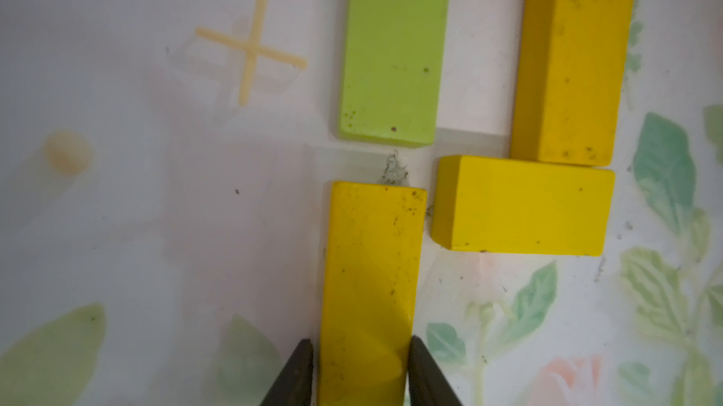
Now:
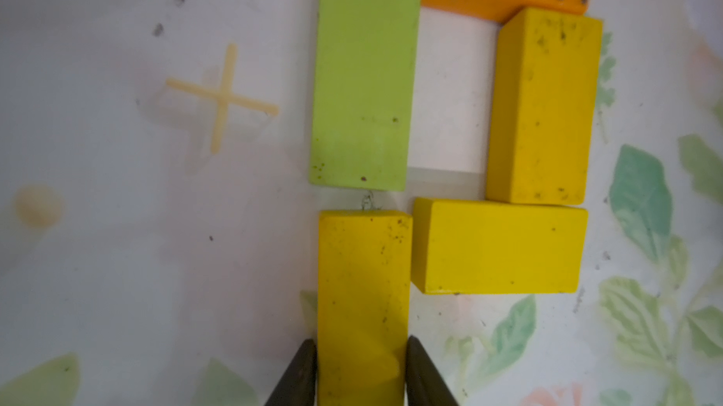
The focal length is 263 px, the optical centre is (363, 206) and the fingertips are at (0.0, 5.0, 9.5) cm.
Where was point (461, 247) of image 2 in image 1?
[488, 204]
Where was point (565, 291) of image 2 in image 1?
[590, 254]
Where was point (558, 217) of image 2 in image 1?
[585, 177]
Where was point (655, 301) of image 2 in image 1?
[676, 274]
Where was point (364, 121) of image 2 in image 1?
[395, 70]
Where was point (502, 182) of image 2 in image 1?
[530, 140]
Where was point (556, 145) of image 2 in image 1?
[586, 103]
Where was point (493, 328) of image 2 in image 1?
[514, 294]
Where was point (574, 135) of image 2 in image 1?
[604, 93]
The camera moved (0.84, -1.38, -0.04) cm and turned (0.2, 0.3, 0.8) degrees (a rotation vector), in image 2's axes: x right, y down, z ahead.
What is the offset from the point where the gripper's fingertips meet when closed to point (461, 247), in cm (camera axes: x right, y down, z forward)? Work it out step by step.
In image 1: (488, 204)
Lens distortion: small
With the camera's turn undone = (488, 204) rotated by (-0.2, -0.3, -0.8) degrees = (486, 203)
Parallax in y = 203 - 247 = -44 px
Pixels from centre = 203 - 206 = -3 px
Depth = (focal length × move down - pixels from centre × move ahead) / parallax = (263 × (-1.38) - (-3) × (-0.04)) / (-44) = (-362.94 - 0.12) / (-44) = -363.06 / (-44) = 8.3 cm
Right of the camera = (x - centre x) × depth / focal length = (461 - 363) × 8.3 / 263 = 3.1 cm
Down from the camera = (y - centre y) × depth / focal length = (247 - 206) × 8.3 / 263 = 1.3 cm
From the fingertips = (right, down, depth) - fingertips = (3.1, 1.3, 8.3) - (0.0, 5.0, 9.5) = (3.1, -3.7, -1.2) cm
Between the fingers? no
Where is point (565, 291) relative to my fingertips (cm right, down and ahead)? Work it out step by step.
In image 1: (590, 254)
Lens distortion: small
With the camera's turn undone = (590, 254) rotated by (-0.2, -0.3, -0.8) degrees = (588, 252)
Parallax in y = 252 - 291 = -39 px
Pixels from centre = 252 - 206 = 46 px
Depth = (focal length × move down - pixels from centre × move ahead) / parallax = (263 × (-1.38) - 46 × (-0.04)) / (-39) = (-362.94 - (-1.84)) / (-39) = -361.1 / (-39) = 9.3 cm
Right of the camera ≈ 7.2 cm
Down from the camera ≈ 2.8 cm
From the fingertips = (right, down, depth) - fingertips = (7.2, 2.8, 9.3) - (0.0, 5.0, 9.5) = (7.2, -2.2, -0.2) cm
Between the fingers? no
